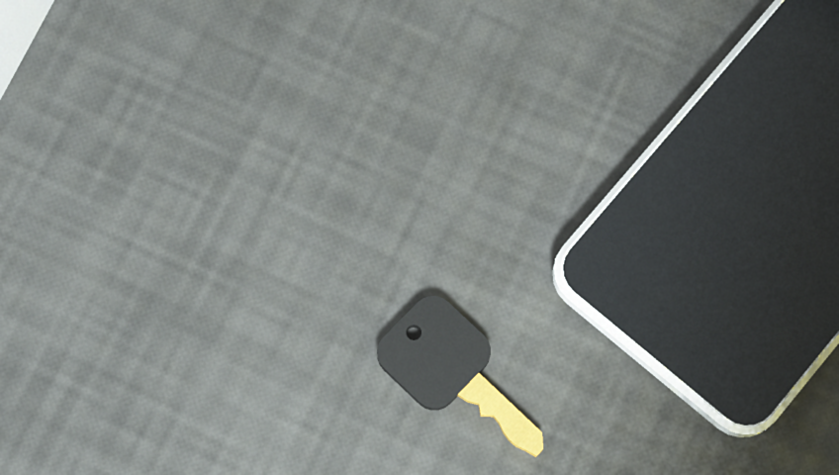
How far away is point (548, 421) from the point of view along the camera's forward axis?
1.600 ft

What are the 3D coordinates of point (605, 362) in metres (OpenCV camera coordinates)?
(0.047, 0.032, 0.492)

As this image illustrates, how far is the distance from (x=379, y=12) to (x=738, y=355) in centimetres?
13.1

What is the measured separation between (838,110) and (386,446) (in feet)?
0.478

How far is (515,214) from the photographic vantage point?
501 mm

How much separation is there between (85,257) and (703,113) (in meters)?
0.164

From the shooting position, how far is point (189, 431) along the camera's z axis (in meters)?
0.485

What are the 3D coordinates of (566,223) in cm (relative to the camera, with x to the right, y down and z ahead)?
(3.8, -0.4, 50.0)

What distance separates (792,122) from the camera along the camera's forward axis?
19.66 inches

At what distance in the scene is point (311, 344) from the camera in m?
0.491

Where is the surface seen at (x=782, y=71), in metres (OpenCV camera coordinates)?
(0.094, -0.043, 0.503)

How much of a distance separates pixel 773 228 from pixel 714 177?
0.77 inches

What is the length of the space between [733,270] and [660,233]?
0.068 ft

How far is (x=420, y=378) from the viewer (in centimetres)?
48.6

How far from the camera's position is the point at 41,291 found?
1.618 ft

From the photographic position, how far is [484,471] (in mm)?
484

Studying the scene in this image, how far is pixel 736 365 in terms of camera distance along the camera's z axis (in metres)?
0.484
